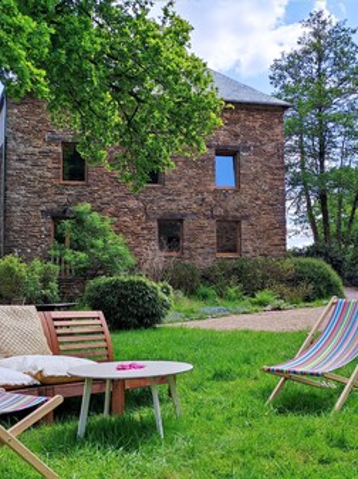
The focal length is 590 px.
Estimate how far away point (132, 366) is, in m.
4.08
